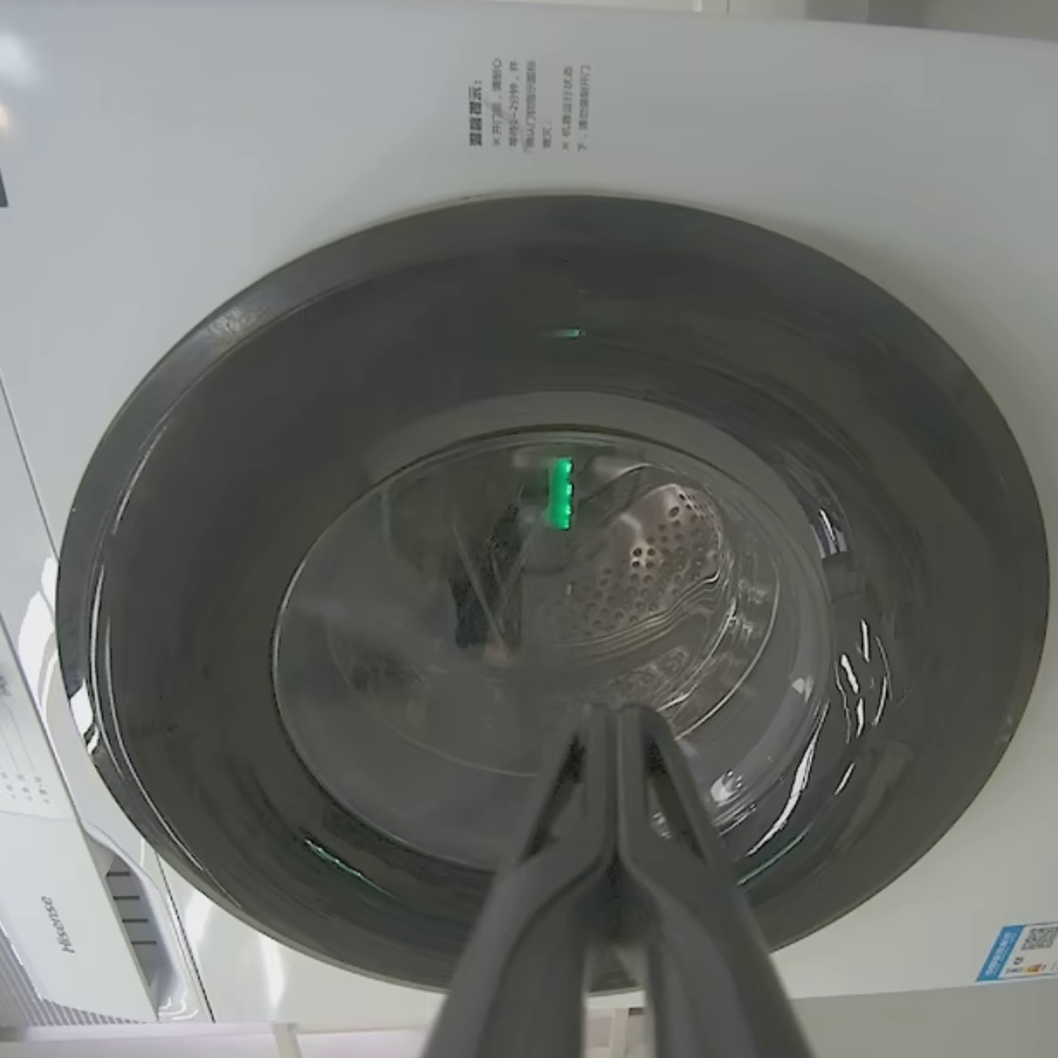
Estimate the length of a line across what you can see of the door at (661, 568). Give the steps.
True size ≈ 44.8 cm
Opposite edges: (65, 645), (1041, 519)
Size in pixels = sqrt((1041 - 65)^2 + (645 - 519)^2) = 984 px
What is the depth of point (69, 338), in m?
0.356
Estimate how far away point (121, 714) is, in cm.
40.1
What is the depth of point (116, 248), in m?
0.340
